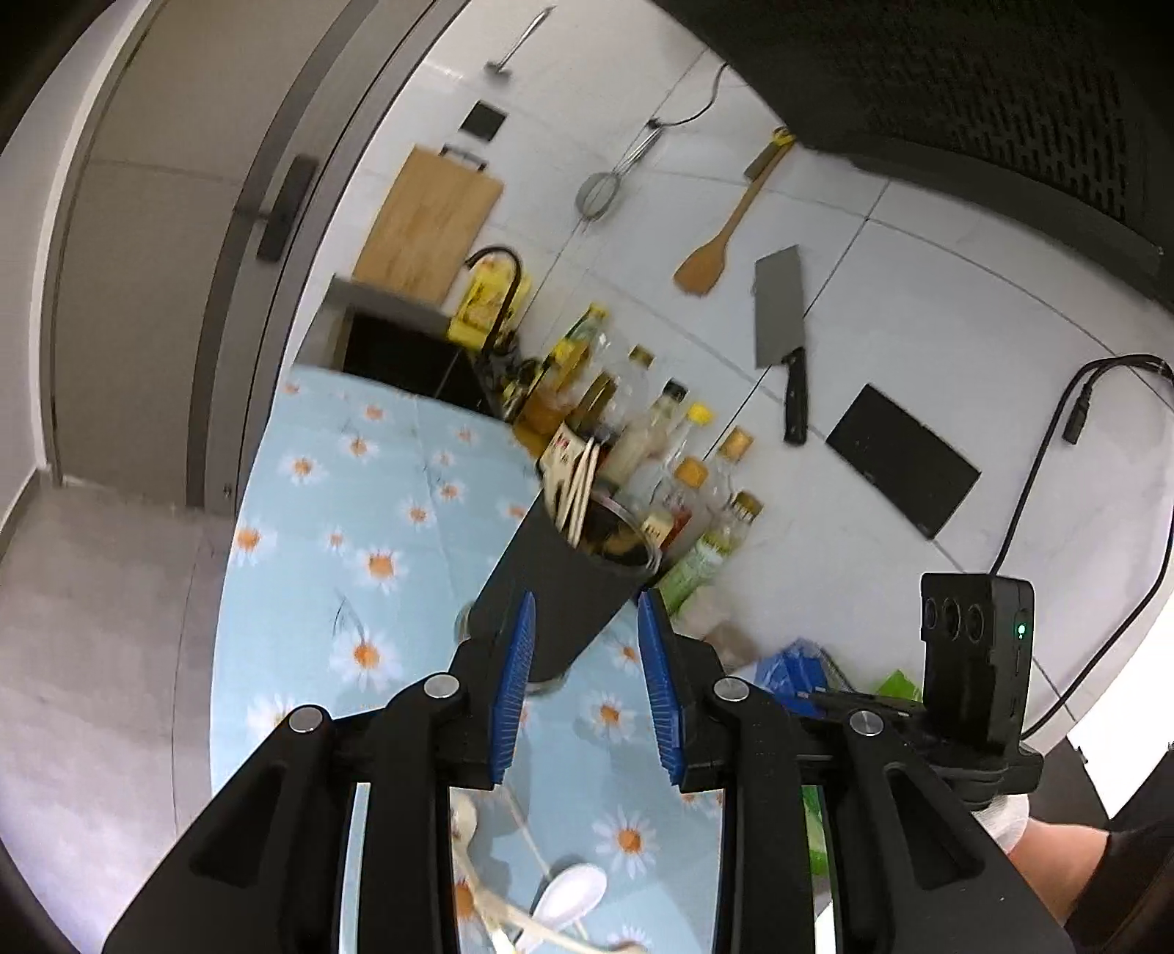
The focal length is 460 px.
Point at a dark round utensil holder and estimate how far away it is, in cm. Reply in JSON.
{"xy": [577, 588], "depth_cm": 31.9}
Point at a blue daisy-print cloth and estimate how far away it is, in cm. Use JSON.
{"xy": [385, 501], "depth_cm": 47.8}
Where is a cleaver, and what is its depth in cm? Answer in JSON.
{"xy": [780, 343], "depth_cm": 53.5}
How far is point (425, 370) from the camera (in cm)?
108.0
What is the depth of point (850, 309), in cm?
46.9
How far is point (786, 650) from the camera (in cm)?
43.8
